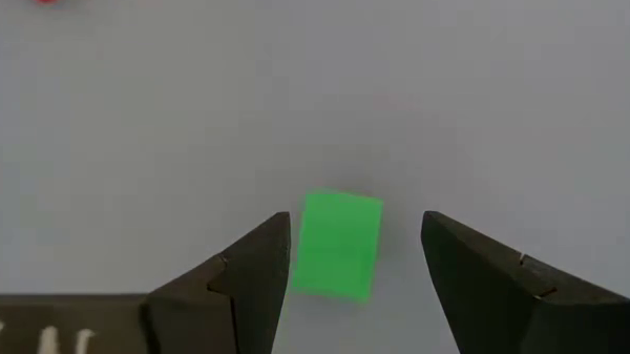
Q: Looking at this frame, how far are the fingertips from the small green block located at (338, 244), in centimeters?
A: 0.9 cm
